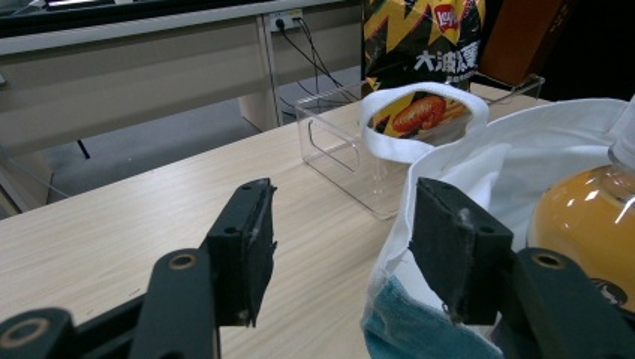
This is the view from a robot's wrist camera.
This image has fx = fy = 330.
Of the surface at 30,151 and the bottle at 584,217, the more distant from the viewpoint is the surface at 30,151.
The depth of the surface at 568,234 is 5 inches.
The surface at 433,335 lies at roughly 4 inches from the camera.
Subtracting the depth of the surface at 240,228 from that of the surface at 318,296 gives 7 inches.
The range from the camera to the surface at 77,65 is 47 inches.
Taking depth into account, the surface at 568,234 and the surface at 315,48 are 67 inches apart.
